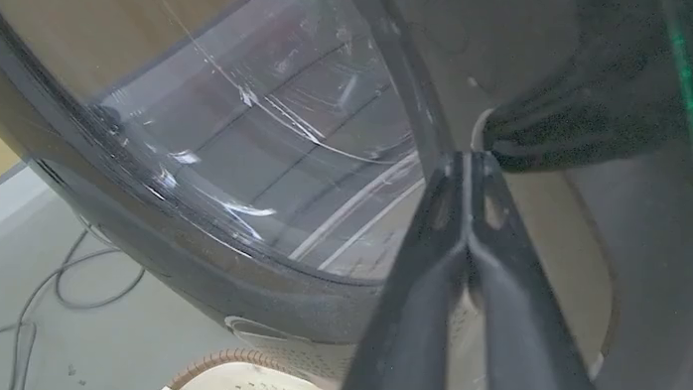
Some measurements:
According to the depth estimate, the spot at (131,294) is 847 mm from the camera.
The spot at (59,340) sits 831 mm from the camera.
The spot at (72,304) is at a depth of 871 mm.
